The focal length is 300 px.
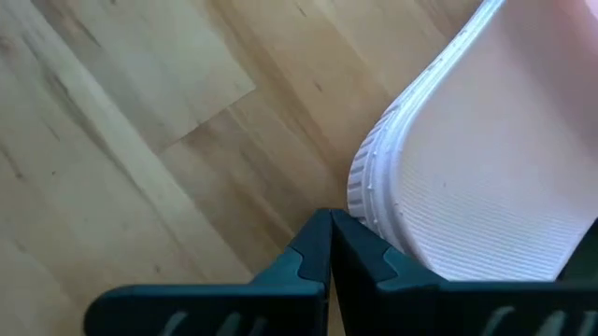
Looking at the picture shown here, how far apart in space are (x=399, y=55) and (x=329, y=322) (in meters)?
0.11

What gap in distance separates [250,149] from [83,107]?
56 millimetres

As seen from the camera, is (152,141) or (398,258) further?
(152,141)

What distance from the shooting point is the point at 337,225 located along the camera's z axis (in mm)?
89

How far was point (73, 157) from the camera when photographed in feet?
0.31

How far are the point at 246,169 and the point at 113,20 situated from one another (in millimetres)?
71

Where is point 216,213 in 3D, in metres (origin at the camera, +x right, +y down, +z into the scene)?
(-0.029, 0.015, 0.102)

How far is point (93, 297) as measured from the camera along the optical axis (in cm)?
9.0

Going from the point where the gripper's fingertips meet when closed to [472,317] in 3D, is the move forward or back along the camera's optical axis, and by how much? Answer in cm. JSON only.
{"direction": "back", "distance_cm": 7.4}

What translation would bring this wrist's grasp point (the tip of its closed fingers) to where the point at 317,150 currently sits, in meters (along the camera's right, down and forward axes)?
(-0.005, -0.026, 0.005)

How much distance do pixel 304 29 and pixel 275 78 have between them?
0.03 m

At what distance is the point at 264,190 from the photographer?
107 millimetres

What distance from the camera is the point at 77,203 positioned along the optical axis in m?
0.09

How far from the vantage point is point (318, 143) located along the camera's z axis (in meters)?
0.12

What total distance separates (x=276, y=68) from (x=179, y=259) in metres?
0.08

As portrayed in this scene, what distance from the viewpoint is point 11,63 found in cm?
9.7

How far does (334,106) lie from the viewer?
11.9cm

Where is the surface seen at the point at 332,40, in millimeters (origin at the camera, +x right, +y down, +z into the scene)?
(12, -53, 125)

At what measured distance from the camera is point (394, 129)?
0.10 meters

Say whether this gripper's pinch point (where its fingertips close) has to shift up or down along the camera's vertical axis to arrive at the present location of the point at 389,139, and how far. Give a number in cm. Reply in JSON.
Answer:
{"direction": "up", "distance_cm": 2.8}

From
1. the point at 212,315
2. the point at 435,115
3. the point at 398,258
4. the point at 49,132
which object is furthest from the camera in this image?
the point at 435,115

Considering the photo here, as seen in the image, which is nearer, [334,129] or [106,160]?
[106,160]

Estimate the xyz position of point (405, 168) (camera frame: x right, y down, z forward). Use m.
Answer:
(0.036, 0.000, 0.104)

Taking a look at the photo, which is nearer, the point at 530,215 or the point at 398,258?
the point at 398,258

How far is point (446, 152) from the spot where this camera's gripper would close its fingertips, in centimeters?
5.1

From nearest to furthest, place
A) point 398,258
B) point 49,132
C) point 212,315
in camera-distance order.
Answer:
point 212,315 → point 398,258 → point 49,132
